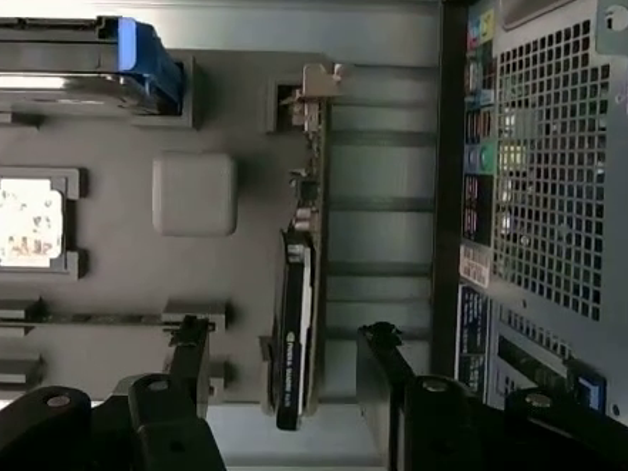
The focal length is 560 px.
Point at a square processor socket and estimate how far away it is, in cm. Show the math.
Pixel: (27, 201)
Edges: (31, 168), (31, 276)
Span in the image = 276 - 168 = 108 px
True span ≈ 6.2 cm
Distance = focal length · true span / span in the image = 560 · 6.2 / 108 = 32.1 cm
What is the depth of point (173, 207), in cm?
19.1
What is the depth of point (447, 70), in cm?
31.9
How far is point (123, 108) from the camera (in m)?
0.26
